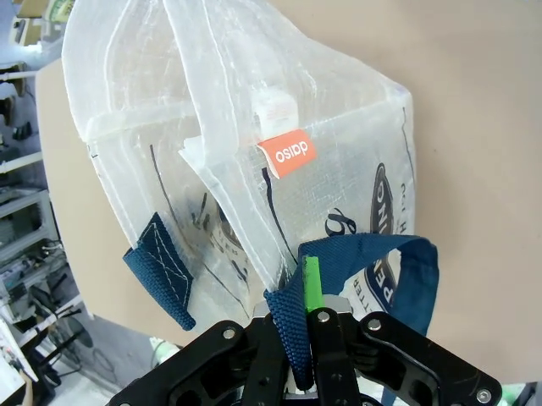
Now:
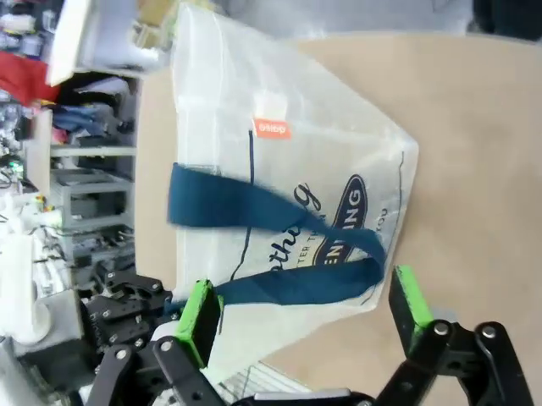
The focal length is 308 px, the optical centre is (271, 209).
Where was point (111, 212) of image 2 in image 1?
[29, 229]
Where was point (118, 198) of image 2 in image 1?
[32, 212]
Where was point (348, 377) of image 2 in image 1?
hidden
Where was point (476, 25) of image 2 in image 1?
out of view
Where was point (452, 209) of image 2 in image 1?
[466, 177]
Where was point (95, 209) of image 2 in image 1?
[12, 230]
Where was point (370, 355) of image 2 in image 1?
hidden
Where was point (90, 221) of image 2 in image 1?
[11, 246]
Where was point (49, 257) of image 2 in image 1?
out of view
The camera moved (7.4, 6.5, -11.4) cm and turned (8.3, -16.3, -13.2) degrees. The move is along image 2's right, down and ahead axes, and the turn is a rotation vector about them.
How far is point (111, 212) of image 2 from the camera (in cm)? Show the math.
In image 1: (29, 229)
Lens distortion: too large to triangulate
Depth: about 248.0 cm
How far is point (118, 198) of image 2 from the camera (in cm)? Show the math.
In image 1: (32, 212)
Lens distortion: too large to triangulate
Depth: about 251.4 cm
